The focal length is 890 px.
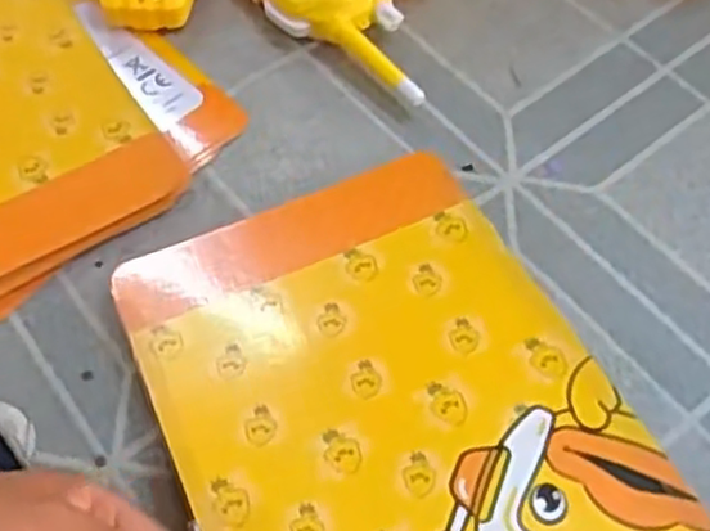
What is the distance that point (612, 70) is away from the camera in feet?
1.623

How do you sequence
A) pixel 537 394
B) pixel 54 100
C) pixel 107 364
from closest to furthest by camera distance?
pixel 537 394 < pixel 107 364 < pixel 54 100

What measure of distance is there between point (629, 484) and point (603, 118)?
0.692ft

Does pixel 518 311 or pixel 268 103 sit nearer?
pixel 518 311

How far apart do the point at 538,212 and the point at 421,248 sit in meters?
0.077

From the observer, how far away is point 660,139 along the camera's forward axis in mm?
471

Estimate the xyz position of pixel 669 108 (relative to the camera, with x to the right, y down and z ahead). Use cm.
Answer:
(16.8, -8.5, 48.1)

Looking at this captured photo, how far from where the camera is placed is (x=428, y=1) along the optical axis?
1.706 feet

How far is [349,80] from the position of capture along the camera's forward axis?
1.590 feet

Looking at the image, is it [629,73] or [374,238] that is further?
[629,73]

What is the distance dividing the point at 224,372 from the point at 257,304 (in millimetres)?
36

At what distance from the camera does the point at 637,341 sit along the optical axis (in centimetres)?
41.7

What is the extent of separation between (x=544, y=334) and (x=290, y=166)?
0.517 feet

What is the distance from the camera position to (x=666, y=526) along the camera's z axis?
334 millimetres

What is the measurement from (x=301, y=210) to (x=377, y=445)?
0.415ft

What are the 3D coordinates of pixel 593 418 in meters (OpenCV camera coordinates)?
(0.092, 0.059, 0.357)

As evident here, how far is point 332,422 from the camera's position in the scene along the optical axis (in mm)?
357

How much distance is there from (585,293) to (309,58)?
0.199m

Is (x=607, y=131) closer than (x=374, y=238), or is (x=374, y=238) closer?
(x=374, y=238)

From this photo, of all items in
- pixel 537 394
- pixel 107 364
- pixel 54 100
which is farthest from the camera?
pixel 54 100

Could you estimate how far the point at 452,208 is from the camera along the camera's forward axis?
0.420 m

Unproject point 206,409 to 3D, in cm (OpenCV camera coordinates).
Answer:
(-6.1, 5.8, 36.3)

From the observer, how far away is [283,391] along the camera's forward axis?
367 mm
